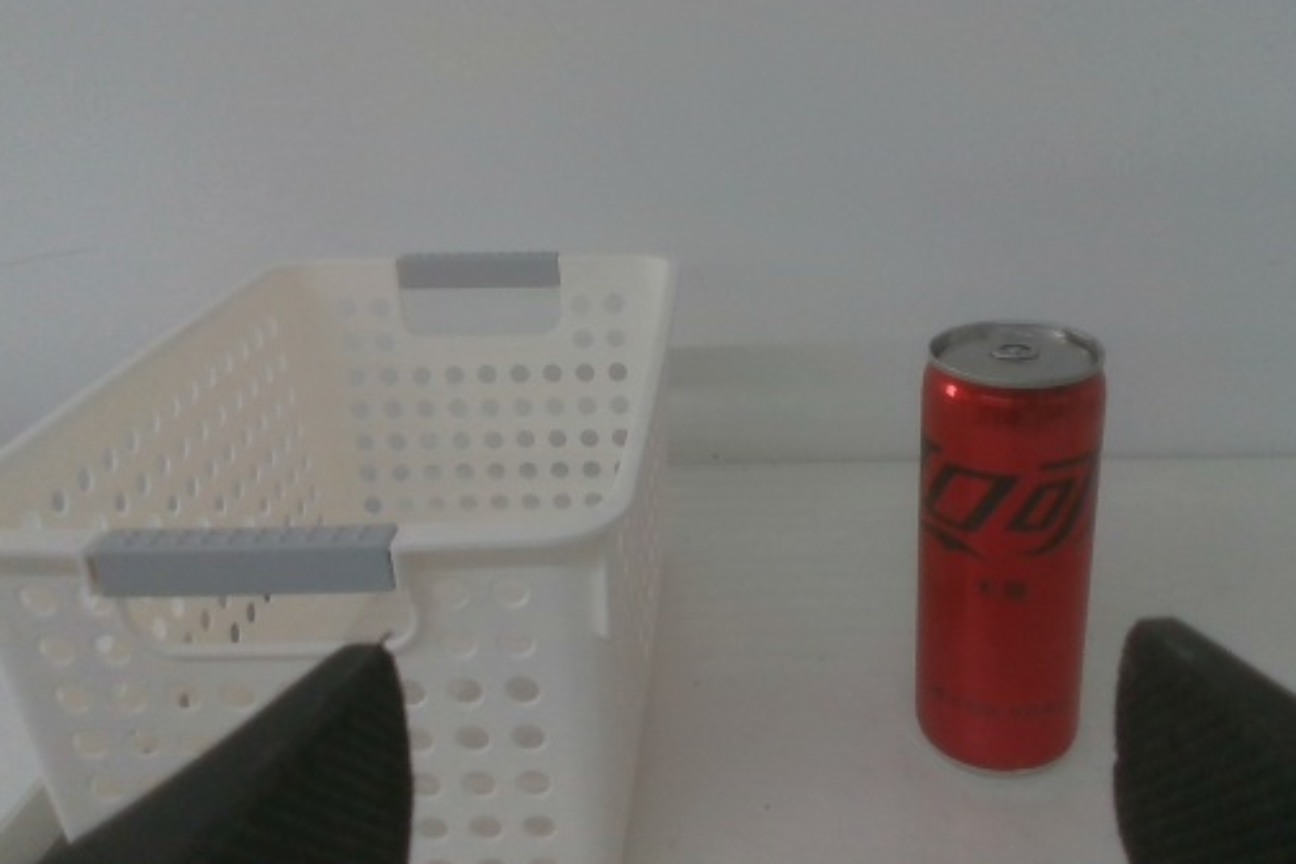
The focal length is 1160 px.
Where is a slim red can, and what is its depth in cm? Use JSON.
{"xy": [1009, 546], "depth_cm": 35.3}
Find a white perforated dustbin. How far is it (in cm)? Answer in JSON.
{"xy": [507, 443], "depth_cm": 54.8}
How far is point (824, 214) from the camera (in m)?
0.599
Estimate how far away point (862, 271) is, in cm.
61.2
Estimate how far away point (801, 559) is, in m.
0.559
